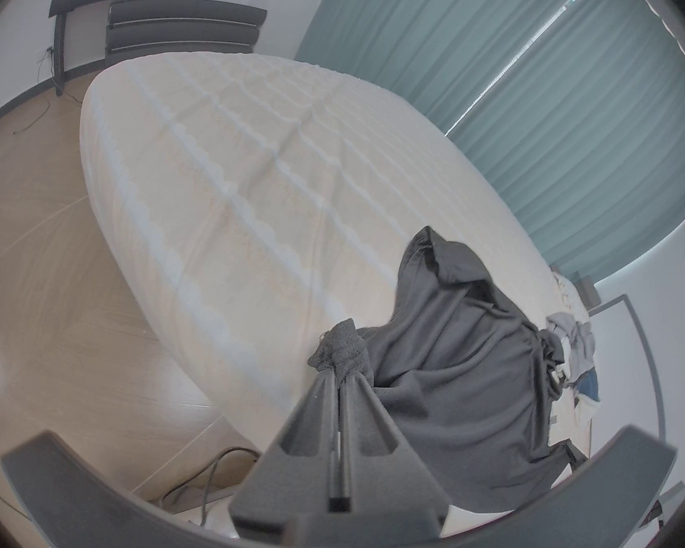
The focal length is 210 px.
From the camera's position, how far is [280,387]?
12.5cm

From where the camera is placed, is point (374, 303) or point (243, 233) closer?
point (243, 233)

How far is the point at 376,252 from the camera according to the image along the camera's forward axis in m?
0.221

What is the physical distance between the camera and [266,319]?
14.0 cm

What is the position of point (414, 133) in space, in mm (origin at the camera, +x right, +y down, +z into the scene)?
(243, -466, 594)

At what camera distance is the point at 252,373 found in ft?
0.404

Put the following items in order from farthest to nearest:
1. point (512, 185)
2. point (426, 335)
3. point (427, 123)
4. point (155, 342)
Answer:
1. point (512, 185)
2. point (427, 123)
3. point (155, 342)
4. point (426, 335)

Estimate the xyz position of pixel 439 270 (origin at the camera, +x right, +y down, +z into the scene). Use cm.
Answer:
(10.8, -0.3, 22.2)

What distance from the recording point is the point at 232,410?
12.6cm

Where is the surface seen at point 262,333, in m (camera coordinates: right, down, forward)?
(-0.054, 0.040, 0.135)

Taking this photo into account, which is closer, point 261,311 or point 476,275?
point 261,311

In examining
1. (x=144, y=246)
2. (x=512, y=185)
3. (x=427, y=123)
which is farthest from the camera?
(x=512, y=185)

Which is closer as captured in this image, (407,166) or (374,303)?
(374,303)

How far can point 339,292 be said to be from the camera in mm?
176

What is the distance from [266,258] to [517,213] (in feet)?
5.888

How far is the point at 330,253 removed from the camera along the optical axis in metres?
0.189

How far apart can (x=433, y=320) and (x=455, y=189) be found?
45.9cm

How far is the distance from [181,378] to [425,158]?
31.87 inches

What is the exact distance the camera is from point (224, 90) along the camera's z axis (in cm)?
22.2

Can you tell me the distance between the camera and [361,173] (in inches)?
11.12

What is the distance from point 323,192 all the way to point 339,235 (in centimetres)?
5.7

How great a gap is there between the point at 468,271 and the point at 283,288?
0.199 m

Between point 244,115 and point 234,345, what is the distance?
27.8 centimetres
